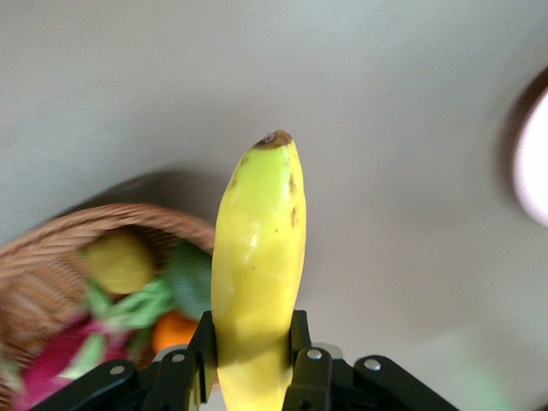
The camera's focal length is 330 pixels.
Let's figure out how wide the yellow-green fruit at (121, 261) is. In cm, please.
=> Probably around 5.6 centimetres.
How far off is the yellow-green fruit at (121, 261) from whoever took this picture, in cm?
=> The camera is 30.9 centimetres from the yellow-green fruit at (121, 261).
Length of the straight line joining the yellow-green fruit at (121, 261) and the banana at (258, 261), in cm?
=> Just about 23.9 centimetres.
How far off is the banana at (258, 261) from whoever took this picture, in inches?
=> Somewhere near 4.6 inches.
